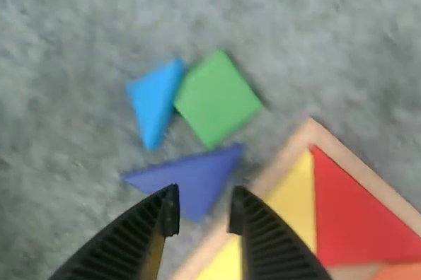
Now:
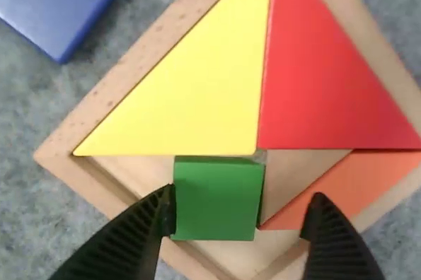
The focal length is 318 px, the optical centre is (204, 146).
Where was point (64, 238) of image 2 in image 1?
out of view
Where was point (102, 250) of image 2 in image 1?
on the gripper
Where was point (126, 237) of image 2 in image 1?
on the gripper
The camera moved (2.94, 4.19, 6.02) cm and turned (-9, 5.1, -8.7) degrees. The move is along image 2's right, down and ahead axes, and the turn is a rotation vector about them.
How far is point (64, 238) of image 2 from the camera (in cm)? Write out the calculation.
Same point in image 1: out of view, so can't triangulate
Estimated depth ≈ 14.6 cm
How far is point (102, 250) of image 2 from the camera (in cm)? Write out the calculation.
Same point in image 1: it moves with the camera, so can't triangulate
Estimated depth ≈ 9.1 cm
